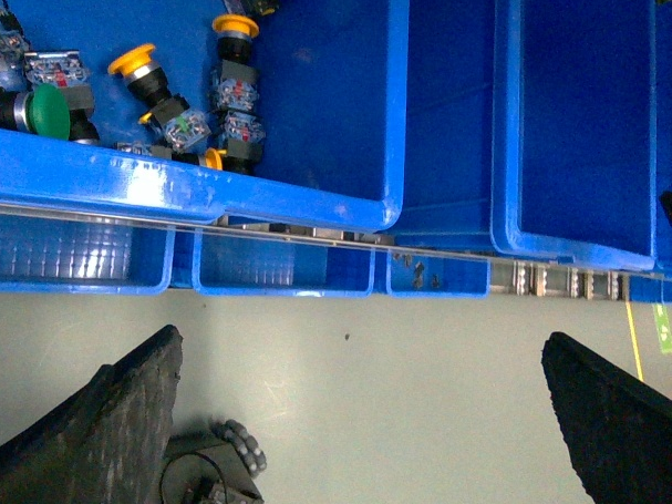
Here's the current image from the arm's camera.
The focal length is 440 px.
Question: In the picture, is moving to the yellow cap at 136,58 from the centre a move towards or away from the left edge?
Answer: Towards

Question: Scanning sideways across the image, starting from which edge, left or right, would the green button at 48,110 turn up sooner?
Answer: Left

Question: Which of the gripper's sides, right or left, faces away from the green button at 48,110 from the wrist camera's view?
Answer: Right

Question: In a sideways sweep starting at the far right edge of the camera view, does the gripper line up with the yellow cap at 136,58 after or before its current spot?
Answer: After

